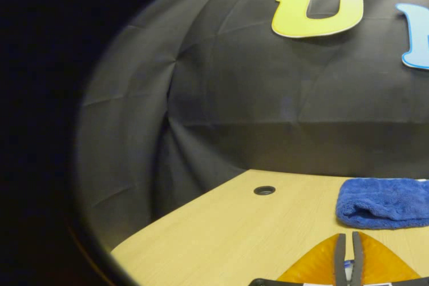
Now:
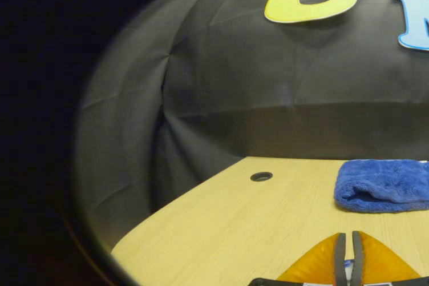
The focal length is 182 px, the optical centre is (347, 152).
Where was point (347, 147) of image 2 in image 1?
[348, 165]
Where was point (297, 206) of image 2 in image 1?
[300, 221]
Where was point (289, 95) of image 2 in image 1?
[294, 111]
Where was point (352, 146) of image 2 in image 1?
[354, 164]
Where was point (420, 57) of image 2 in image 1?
[422, 76]
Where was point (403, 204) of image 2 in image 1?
[401, 221]
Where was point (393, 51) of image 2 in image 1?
[397, 69]
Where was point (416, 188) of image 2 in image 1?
[414, 207]
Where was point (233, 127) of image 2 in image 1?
[237, 139]
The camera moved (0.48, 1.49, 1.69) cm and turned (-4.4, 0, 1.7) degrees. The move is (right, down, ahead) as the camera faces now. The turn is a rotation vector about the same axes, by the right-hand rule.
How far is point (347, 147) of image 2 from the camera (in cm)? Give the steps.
Match in image 1: (348, 165)
Lens distortion: small
Without the rotation = (348, 165) rotated by (4.4, 0, -1.7) degrees = (348, 151)
Disparity in y = 151 - 147 = 4 px, too small to triangulate
Depth by eye ≈ 54.0 cm
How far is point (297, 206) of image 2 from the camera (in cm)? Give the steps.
Match in image 1: (300, 221)
Lens distortion: too large to triangulate
Depth by eye ≈ 30.6 cm
